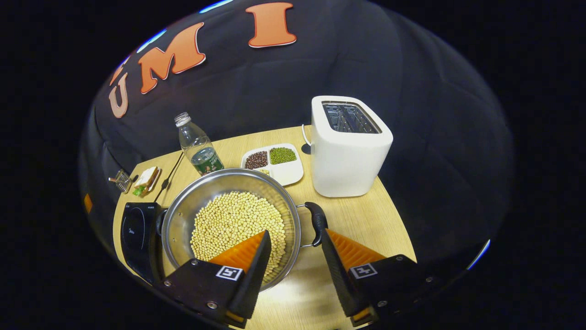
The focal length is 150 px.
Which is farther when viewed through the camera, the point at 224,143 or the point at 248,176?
the point at 224,143

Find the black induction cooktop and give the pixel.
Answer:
(135, 227)

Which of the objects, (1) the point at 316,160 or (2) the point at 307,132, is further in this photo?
(2) the point at 307,132

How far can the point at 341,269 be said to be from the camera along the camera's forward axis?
71 millimetres

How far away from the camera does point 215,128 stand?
0.524 meters

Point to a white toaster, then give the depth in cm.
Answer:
[350,147], 18.4 cm

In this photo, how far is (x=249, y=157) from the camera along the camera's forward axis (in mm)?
384

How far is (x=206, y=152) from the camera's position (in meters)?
0.243

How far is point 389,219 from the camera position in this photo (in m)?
0.227

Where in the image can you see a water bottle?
(197, 145)

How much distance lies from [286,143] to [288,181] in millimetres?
171

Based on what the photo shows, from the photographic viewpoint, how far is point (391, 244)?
0.624 feet

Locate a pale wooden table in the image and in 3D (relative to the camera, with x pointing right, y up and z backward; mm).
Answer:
(361,228), at (125, -125, -227)

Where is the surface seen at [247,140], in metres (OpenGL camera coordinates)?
(-0.157, 0.109, -0.472)

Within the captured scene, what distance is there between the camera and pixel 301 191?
302 mm

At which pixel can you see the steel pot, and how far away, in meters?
[231, 217], 0.264 meters

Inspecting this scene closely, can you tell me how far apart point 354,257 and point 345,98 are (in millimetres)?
360

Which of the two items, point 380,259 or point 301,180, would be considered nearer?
point 380,259

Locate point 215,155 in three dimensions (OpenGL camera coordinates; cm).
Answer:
(-15.9, 3.1, -26.6)

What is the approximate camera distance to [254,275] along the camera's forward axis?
7.4cm

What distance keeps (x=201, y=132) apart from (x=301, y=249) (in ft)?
0.987

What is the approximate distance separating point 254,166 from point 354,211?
0.262 m
